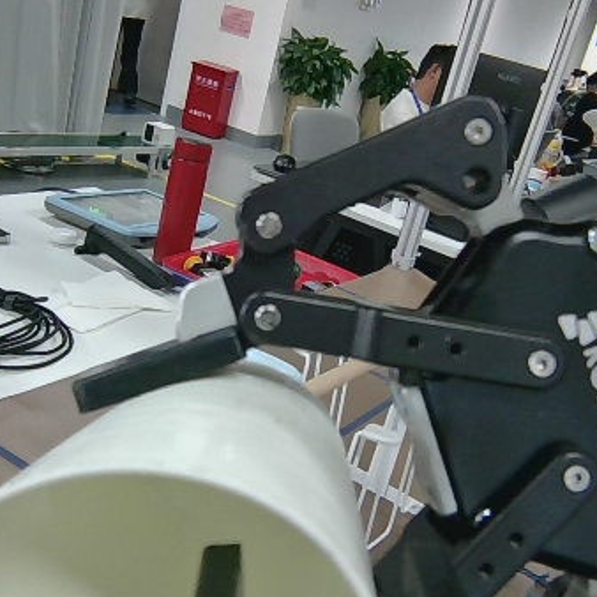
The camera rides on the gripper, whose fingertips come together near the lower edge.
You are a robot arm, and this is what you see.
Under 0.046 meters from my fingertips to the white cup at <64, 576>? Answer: No
